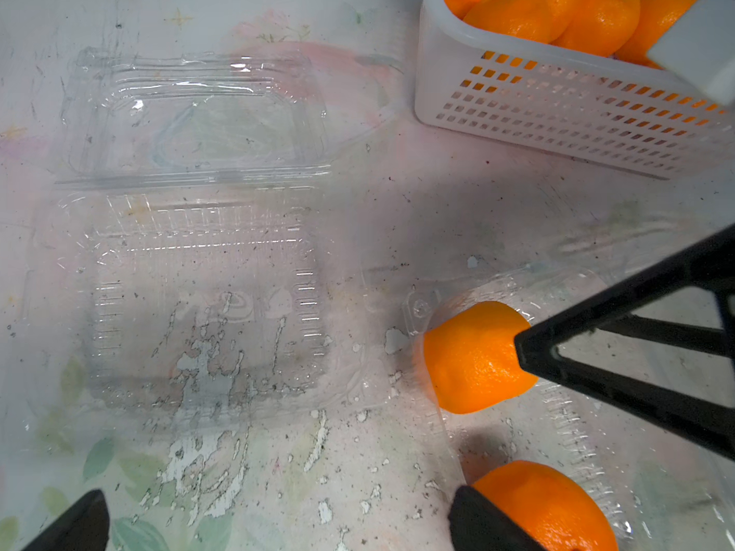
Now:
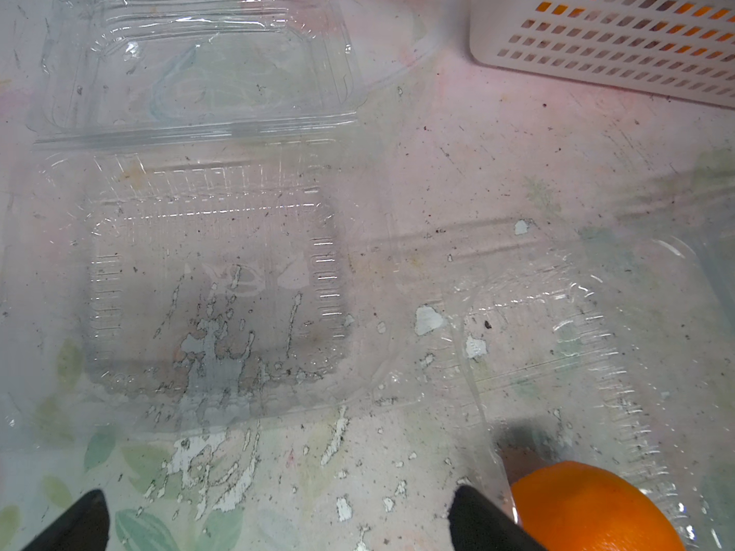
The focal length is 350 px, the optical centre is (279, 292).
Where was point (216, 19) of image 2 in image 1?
[211, 84]
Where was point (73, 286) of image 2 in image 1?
[78, 310]
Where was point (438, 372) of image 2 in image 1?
[406, 386]
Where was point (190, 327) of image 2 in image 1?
[185, 347]
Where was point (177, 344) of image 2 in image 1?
[173, 362]
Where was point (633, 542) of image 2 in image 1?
[568, 522]
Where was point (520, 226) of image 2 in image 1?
[472, 260]
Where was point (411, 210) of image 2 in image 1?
[379, 246]
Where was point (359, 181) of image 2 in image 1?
[335, 221]
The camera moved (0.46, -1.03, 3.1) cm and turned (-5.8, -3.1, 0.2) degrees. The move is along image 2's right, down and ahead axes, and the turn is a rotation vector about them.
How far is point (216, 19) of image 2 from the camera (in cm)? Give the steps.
Same point in image 1: (211, 84)
Lens distortion: small, but non-square pixels can throw off triangulation
Depth: about 28.9 cm
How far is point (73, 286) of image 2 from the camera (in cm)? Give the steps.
Same point in image 1: (78, 310)
Lens distortion: small
Corrected for the turn = (78, 310) rotated by (5.8, 3.1, -0.2) degrees = (102, 275)
Shift in x = 102 - 73 = 29 px
Pixels from centre = 102 - 279 = -177 px
Depth = (focal length * move right - pixels from centre * move ahead) / shift = (350 * 0.46 - (-177) * 3.1) / 29 = (161 - (-548.7)) / 29 = 709.7 / 29 = 24.5 cm
